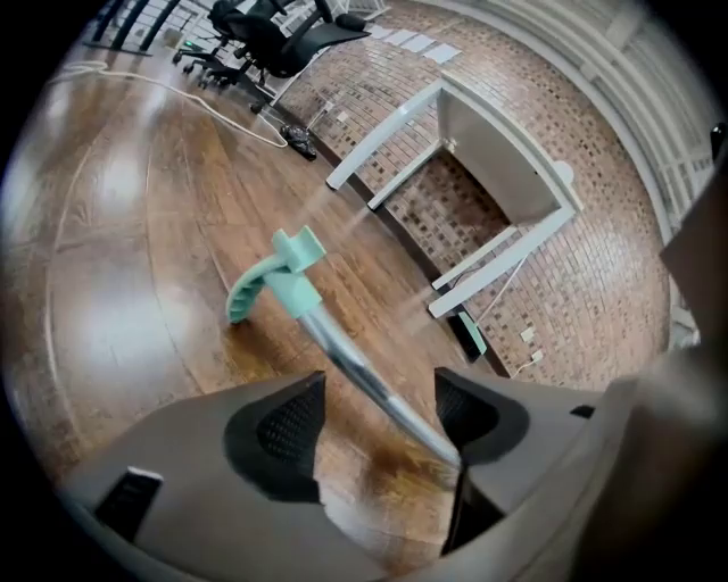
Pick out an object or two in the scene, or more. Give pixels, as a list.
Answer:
- rod [341, 358]

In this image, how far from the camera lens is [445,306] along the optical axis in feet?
2.09

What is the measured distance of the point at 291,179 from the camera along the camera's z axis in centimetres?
42.6

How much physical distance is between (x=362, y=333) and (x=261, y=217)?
0.25m

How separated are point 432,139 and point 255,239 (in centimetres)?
133.5

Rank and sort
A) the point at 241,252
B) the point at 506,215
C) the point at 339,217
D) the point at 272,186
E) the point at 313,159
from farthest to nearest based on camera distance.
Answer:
the point at 506,215
the point at 313,159
the point at 339,217
the point at 272,186
the point at 241,252

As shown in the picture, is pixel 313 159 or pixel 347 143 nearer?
pixel 313 159

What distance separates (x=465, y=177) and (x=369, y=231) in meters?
0.84

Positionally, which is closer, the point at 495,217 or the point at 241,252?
the point at 241,252

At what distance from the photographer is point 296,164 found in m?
0.55

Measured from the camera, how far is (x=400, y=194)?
1.10 meters

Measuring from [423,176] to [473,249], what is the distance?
0.60 m

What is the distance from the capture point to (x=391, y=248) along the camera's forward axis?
2.651 ft

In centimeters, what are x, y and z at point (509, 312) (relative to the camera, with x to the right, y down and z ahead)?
(98.2, 17.4, 101.8)

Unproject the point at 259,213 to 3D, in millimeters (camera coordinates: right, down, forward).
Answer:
(-181, -123, 240)

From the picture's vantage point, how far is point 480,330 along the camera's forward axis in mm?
1115

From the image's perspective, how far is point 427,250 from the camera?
1138 millimetres

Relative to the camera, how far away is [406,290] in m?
0.58
